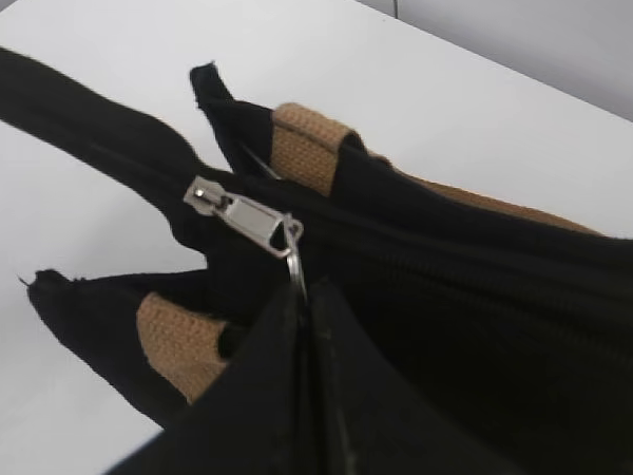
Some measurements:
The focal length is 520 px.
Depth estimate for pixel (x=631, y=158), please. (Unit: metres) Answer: about 0.337 metres
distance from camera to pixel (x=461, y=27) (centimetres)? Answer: about 44.8 centimetres
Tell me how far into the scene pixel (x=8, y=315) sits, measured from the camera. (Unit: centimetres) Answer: about 37.8 centimetres
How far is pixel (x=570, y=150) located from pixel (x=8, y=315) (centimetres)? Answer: about 40.9 centimetres
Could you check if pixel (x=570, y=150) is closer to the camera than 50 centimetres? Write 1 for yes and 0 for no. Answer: 1
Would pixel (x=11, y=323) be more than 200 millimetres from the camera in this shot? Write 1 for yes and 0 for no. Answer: 1
